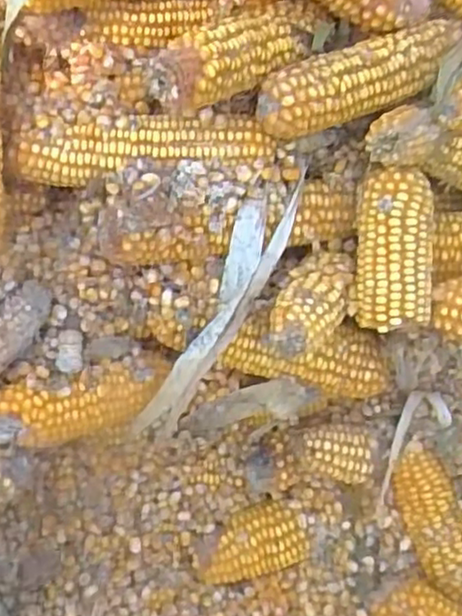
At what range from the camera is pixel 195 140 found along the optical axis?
0.452 meters

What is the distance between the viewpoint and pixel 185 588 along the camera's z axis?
0.528 m

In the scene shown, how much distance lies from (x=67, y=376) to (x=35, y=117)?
0.565ft

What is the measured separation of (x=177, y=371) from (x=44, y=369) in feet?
0.297

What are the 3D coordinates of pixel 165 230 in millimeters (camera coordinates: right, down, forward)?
(-42, -50, 444)

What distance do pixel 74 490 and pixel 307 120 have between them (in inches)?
12.65

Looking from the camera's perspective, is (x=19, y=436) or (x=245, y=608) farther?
(x=245, y=608)

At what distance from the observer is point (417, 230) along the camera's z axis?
44.9cm

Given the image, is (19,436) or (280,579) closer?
(19,436)

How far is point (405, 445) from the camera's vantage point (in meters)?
0.524

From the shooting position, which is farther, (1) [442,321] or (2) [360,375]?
(2) [360,375]

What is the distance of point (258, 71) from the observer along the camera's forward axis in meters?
0.443

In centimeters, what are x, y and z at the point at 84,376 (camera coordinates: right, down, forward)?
(-9.9, 4.6, 47.4)

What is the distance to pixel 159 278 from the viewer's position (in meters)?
0.474

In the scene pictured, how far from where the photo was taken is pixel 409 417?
1.715 feet

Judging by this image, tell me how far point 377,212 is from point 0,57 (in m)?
0.260

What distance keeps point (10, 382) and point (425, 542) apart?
1.038ft

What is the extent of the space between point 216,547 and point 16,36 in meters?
0.384

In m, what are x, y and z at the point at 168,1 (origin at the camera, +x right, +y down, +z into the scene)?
(-0.045, -0.218, 0.482)

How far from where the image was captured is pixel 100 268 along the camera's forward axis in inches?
18.87

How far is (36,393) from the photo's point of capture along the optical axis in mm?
463
